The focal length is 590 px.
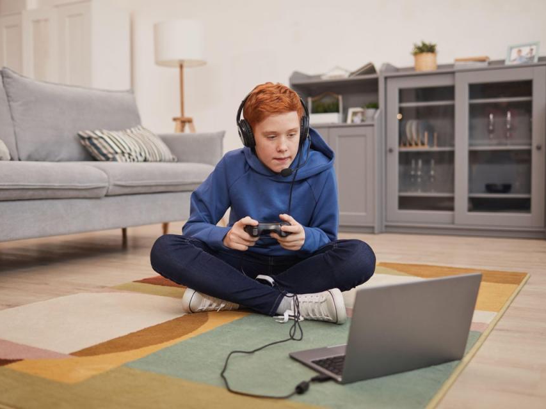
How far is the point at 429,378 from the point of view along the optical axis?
1112mm

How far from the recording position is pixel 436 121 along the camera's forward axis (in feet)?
12.5

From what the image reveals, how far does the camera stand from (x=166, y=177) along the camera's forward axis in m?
2.95

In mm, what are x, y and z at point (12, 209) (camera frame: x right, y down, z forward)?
(-977, 18, 2216)

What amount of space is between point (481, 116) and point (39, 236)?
106 inches

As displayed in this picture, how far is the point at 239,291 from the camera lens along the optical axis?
1.56 meters

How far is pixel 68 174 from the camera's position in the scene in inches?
94.9

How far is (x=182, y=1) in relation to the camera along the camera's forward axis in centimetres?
497

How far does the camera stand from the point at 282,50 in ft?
14.8

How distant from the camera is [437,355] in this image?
1173 mm

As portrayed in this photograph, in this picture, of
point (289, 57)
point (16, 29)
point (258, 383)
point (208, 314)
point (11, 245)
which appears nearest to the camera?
point (258, 383)

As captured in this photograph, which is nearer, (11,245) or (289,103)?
(289,103)

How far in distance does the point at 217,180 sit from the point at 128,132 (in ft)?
5.65

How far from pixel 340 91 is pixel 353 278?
2905 mm

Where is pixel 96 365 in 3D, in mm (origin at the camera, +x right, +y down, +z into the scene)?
(-354, 324, 1184)

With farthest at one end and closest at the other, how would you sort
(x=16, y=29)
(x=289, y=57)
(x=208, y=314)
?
(x=16, y=29), (x=289, y=57), (x=208, y=314)

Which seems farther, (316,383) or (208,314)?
(208,314)

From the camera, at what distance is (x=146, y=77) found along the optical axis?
5.18m

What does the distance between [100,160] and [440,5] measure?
2453 millimetres

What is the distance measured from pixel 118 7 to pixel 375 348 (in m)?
4.74

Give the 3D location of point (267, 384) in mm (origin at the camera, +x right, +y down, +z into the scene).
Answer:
(-9, 327, 1072)

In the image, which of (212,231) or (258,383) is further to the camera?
(212,231)

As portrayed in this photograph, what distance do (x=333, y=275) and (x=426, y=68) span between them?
257 centimetres
